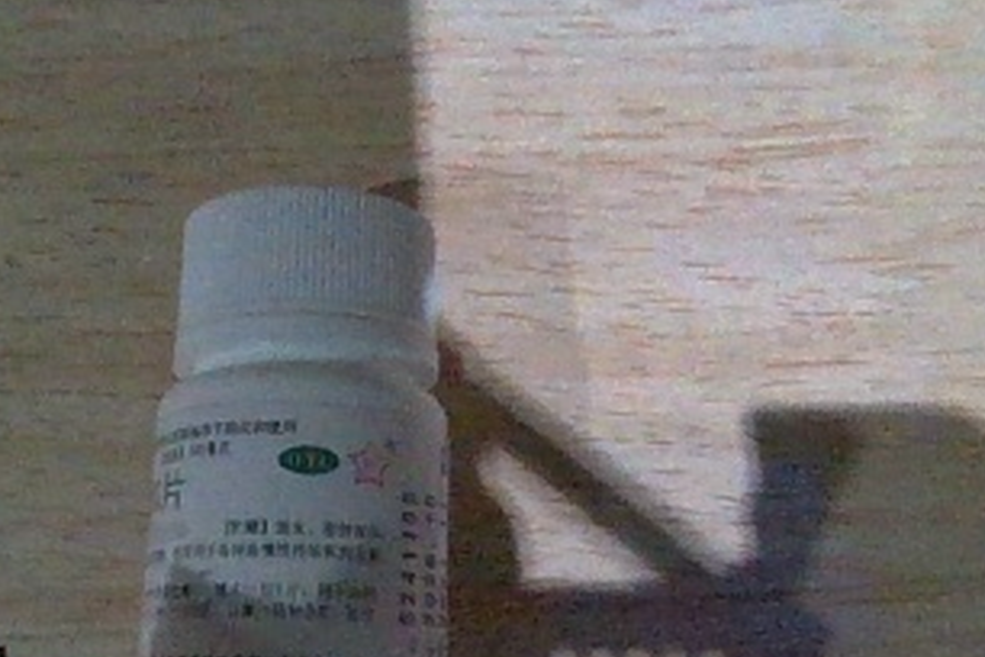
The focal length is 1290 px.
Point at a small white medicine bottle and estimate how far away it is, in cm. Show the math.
Pixel: (297, 504)
Endpoints: (155, 487), (445, 490)
Apparent span = √((445 - 155)² + (490 - 487)²) = 290 px
Actual span ≈ 2.8 cm
Distance = focal length × actual span / apparent span = 1290 × 2.8 / 290 = 12.5 cm
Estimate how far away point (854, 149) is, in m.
0.154
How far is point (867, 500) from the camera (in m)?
0.144
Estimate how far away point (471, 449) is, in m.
0.147
